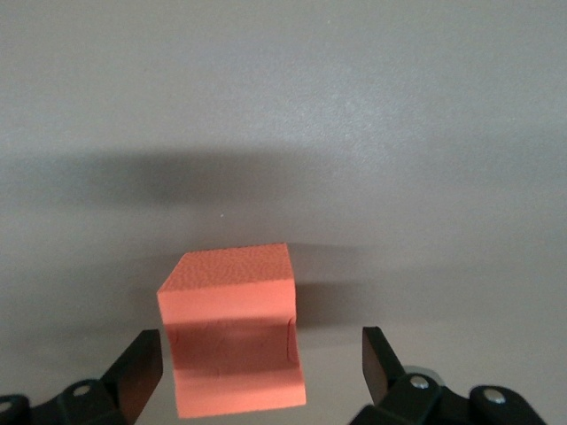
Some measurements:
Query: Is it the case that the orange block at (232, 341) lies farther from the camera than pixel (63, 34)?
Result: No
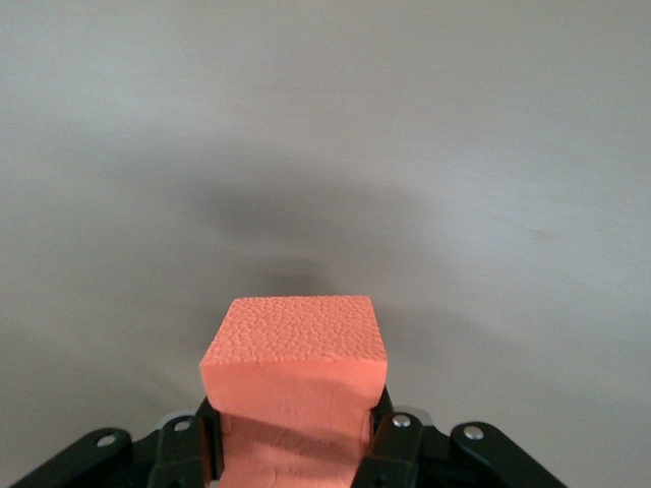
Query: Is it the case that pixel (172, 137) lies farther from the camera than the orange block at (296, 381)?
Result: Yes
